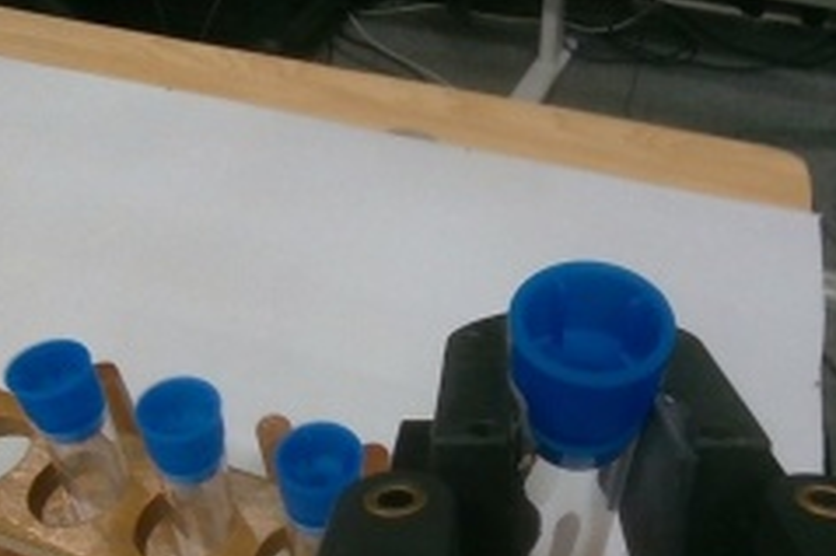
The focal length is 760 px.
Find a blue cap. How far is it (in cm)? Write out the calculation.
Position in the image: (592, 330)
Edge pixels: (591, 264), (591, 463)
Span in the image = 463 - 264 = 199 px
True span ≈ 2.2 cm
Distance from the camera = focal length * true span / span in the image = 760 * 2.2 / 199 = 8.4 cm
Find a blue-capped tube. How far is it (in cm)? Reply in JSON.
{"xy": [54, 382], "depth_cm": 15.8}
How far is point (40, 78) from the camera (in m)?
0.484
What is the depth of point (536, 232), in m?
0.389
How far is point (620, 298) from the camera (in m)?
0.086
